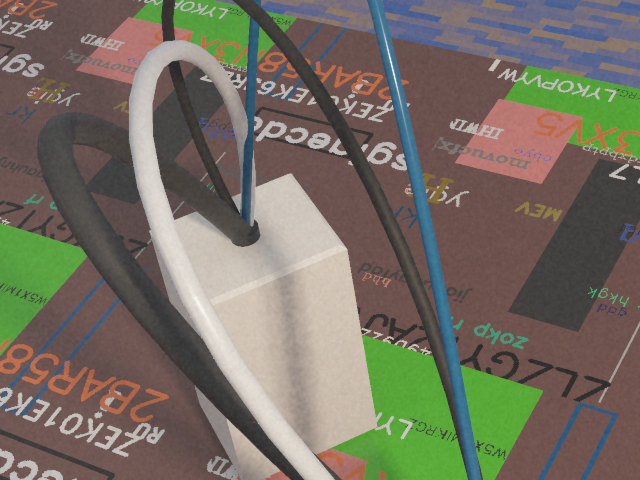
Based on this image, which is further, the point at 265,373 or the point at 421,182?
the point at 265,373

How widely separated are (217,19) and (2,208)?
203 millimetres

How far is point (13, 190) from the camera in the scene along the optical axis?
858 mm

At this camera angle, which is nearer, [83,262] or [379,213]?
[379,213]

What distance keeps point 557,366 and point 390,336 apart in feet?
0.277

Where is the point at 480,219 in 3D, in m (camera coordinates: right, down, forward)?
(0.085, -0.011, 0.786)

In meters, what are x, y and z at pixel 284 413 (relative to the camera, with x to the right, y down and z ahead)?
(-0.016, 0.077, 0.656)

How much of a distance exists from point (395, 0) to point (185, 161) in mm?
1634

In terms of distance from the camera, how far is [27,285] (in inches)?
31.36

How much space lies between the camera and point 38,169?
869 mm

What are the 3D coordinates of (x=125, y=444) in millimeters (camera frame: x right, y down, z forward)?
(-93, 98, 705)

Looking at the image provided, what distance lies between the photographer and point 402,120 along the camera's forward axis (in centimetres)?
39.6

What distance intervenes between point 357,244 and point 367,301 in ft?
0.142

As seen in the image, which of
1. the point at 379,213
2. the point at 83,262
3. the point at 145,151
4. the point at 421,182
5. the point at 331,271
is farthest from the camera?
the point at 83,262

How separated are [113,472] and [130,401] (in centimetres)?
4.3

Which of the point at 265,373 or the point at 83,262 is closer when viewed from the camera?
the point at 265,373

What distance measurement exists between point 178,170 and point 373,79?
35.3cm

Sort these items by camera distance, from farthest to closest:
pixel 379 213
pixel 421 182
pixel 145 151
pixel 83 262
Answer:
pixel 83 262, pixel 379 213, pixel 421 182, pixel 145 151

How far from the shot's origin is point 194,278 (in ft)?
1.153

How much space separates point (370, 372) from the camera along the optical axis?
718 mm

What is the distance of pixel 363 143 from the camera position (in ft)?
2.774

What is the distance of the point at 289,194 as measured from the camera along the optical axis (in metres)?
0.639

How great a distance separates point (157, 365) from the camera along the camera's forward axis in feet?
2.429
